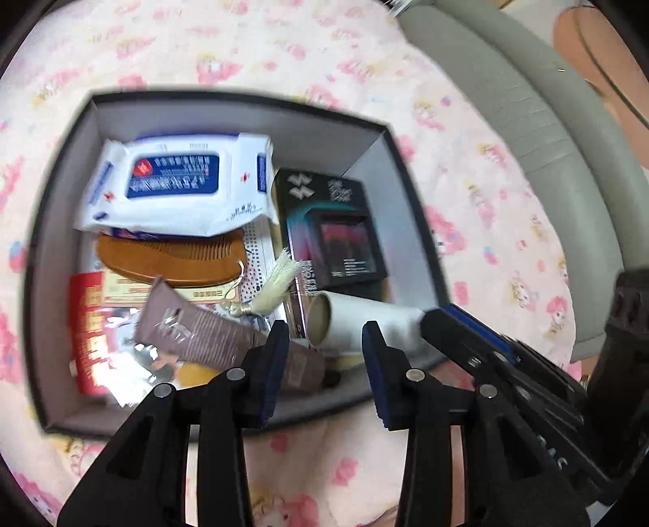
depth from camera for the brown tube at 195,333 about 135 mm
depth from camera for the black carton at 337,231 about 240 mm
depth from camera for the dark-rimmed open box at 325,134 about 238 mm
